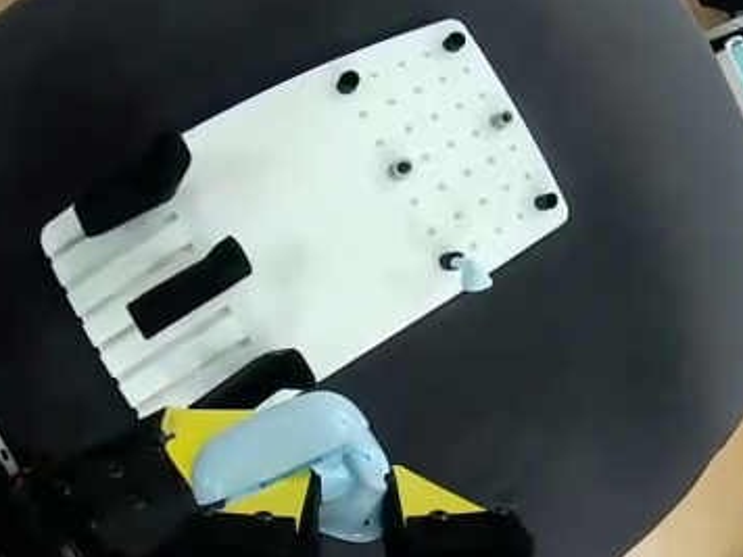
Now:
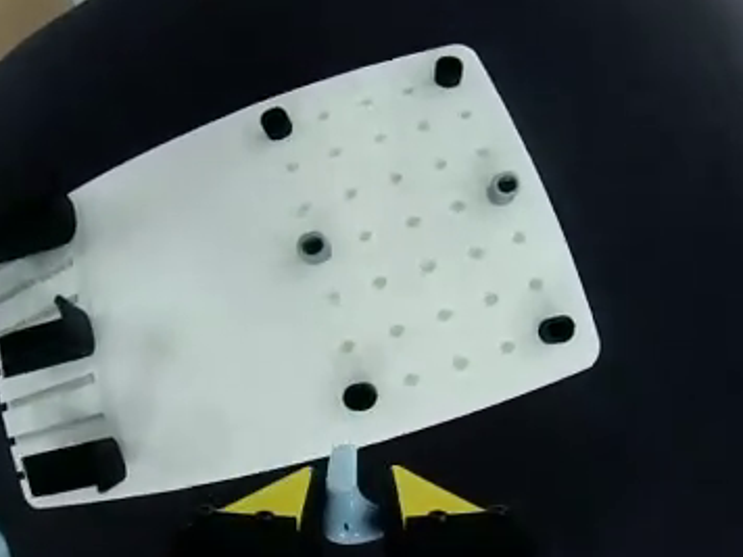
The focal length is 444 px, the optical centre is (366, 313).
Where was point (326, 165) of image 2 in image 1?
[387, 111]
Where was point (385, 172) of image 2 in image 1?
[426, 113]
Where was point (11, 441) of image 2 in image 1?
[135, 409]
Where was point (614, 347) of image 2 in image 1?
[577, 208]
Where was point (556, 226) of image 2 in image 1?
[530, 138]
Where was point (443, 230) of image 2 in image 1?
[470, 149]
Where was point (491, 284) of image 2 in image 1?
[504, 179]
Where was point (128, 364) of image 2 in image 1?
[265, 286]
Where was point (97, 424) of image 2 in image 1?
[242, 349]
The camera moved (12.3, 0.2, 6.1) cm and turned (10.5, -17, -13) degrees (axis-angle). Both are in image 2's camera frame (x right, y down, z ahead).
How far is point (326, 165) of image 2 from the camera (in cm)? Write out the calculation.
Same point in image 1: (387, 111)
Lens distortion: too large to triangulate
Depth ≈ 17.9 cm
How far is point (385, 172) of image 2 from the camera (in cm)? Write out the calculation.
Same point in image 1: (426, 113)
Lens distortion: too large to triangulate
Depth ≈ 17.7 cm
